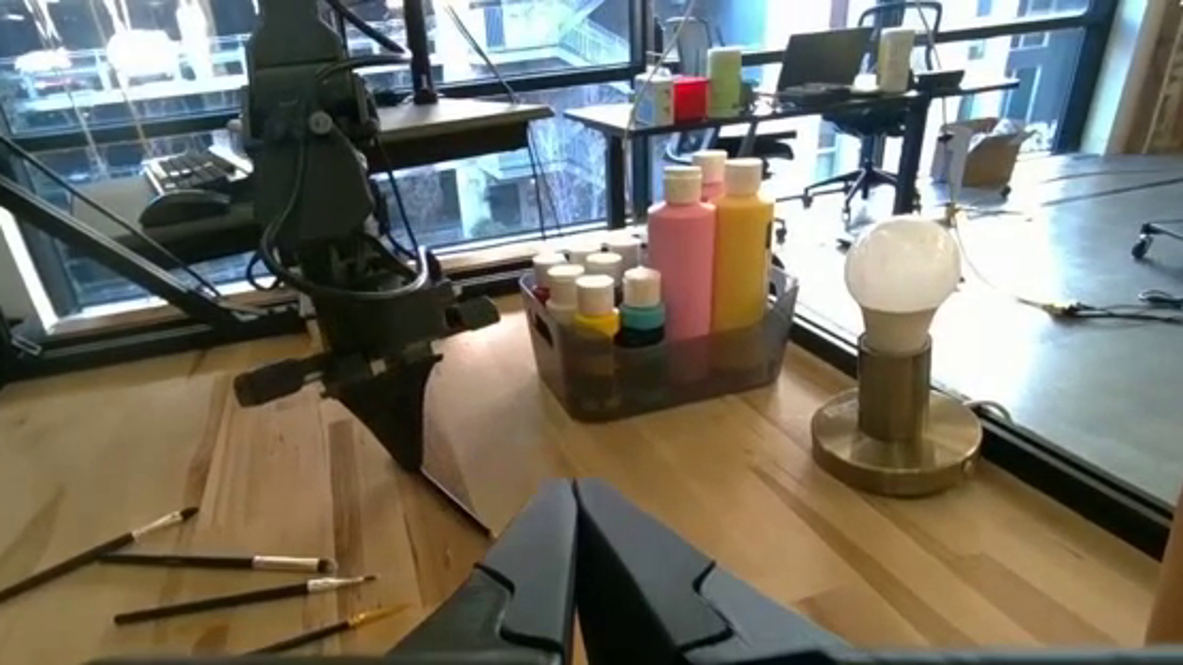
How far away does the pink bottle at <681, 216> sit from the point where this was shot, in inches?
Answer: 19.5 in
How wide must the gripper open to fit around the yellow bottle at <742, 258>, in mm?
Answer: 42 mm
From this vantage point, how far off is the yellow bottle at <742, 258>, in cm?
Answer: 51.5 cm
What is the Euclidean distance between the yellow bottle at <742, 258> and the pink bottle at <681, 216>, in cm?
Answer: 6.0 cm
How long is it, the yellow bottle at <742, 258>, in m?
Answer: 0.123 m
